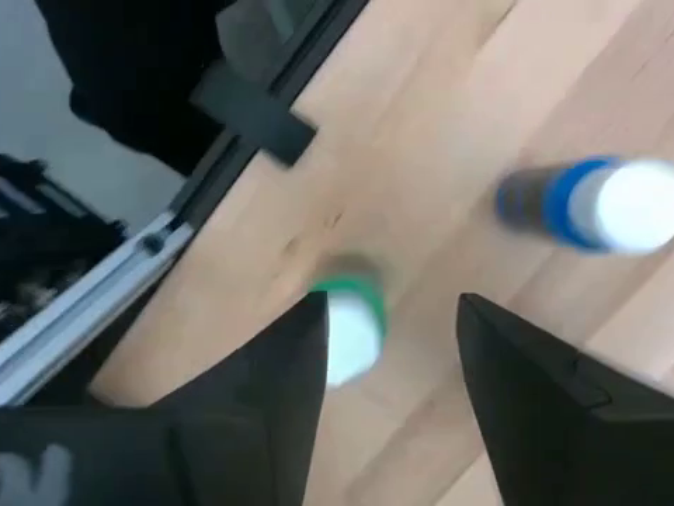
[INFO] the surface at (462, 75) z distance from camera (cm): 22
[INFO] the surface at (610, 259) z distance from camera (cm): 23
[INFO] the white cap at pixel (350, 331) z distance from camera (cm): 14
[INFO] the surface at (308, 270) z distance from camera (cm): 24
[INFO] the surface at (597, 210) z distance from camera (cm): 13
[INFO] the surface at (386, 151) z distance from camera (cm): 23
